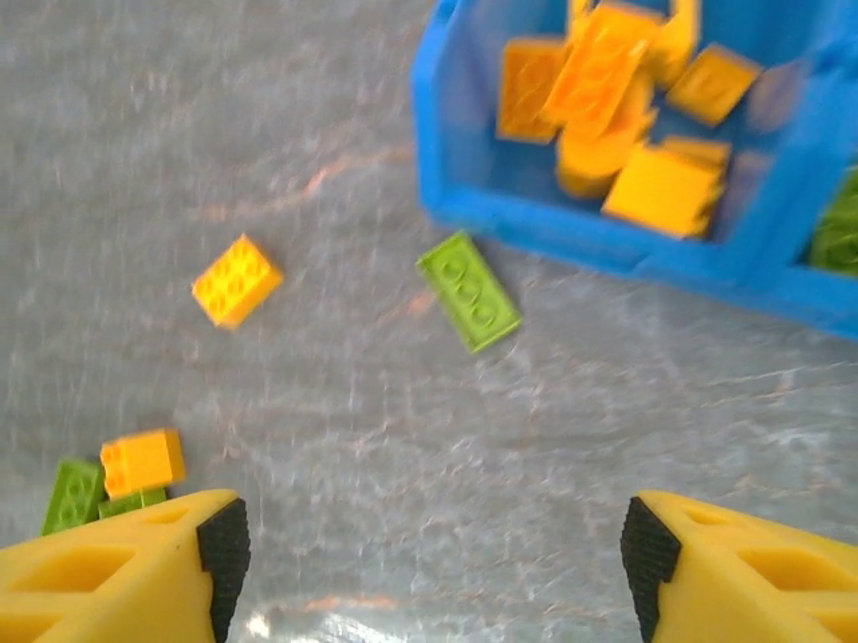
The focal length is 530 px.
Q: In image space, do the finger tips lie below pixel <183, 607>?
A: no
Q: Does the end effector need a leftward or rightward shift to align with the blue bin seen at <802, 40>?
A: right
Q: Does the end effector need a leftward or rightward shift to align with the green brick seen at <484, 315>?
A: right
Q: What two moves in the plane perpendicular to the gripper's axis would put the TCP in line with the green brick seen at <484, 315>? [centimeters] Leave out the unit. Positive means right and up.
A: [2.8, -5.6]
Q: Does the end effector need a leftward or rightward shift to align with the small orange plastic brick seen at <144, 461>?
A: left
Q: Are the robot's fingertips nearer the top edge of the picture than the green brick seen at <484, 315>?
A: no
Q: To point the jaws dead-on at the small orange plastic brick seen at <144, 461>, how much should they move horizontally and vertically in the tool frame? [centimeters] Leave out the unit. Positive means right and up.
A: [-17.5, -14.2]
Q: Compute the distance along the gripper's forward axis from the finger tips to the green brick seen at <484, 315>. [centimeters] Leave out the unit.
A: 19.7
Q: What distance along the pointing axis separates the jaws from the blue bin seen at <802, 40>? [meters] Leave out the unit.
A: 0.155
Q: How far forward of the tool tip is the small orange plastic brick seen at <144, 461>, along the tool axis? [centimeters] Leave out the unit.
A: 17.4
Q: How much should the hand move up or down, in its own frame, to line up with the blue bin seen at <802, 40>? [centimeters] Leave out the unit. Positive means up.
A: 8.1
